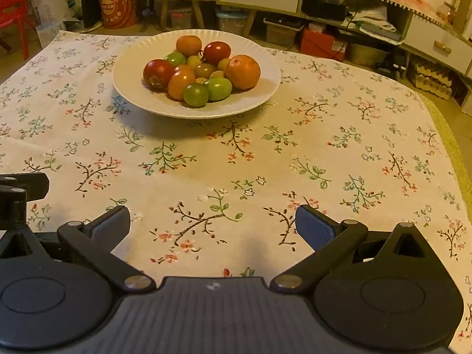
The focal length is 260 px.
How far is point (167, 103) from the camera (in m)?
0.28
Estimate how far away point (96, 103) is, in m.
0.32
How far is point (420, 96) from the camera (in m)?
0.36
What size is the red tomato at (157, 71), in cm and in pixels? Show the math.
Physical size ≈ 3.9 cm
Edges: (151, 89), (163, 59)
Apparent size = √((163 - 151)² + (89 - 59)²) = 32 px
